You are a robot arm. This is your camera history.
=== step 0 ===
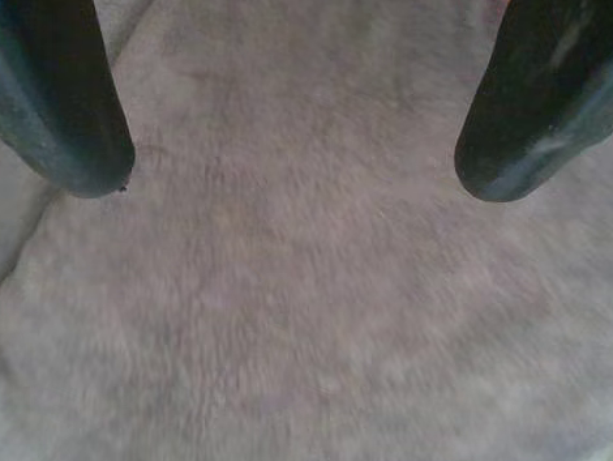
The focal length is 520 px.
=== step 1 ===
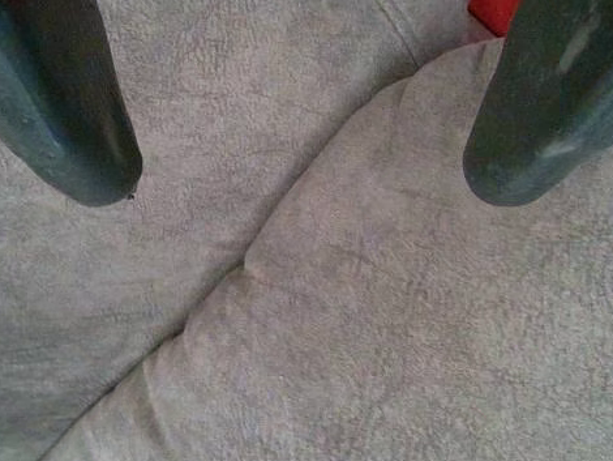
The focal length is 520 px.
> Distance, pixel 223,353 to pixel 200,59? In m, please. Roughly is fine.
0.12 m.
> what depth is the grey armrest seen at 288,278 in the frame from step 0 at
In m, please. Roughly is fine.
0.17 m.
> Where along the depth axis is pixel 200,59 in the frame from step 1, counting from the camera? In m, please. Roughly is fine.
0.20 m.
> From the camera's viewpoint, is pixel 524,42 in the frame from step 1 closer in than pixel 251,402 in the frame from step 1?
Yes.
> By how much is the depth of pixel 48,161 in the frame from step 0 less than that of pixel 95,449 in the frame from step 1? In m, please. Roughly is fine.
0.24 m.
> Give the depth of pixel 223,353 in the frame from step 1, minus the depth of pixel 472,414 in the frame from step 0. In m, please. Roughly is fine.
0.03 m.
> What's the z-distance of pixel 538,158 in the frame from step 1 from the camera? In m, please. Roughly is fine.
0.08 m.
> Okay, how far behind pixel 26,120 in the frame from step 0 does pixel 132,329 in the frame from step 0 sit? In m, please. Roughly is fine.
0.13 m.
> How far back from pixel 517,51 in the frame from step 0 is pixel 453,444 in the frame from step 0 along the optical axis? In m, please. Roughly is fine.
0.13 m.
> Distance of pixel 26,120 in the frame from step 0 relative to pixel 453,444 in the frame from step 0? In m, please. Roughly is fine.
0.19 m.
